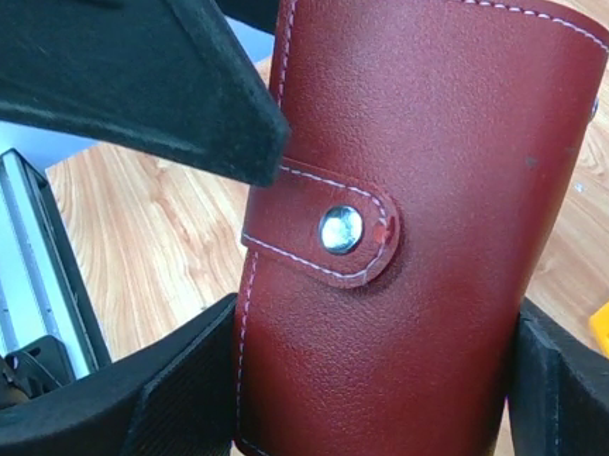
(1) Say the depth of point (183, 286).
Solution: The camera is 47.1 cm from point (183, 286).
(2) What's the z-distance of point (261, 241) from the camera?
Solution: Somewhere near 12.7 cm.
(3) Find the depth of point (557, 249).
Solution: 40.8 cm.
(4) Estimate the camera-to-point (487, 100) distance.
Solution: Somewhere near 11.3 cm.
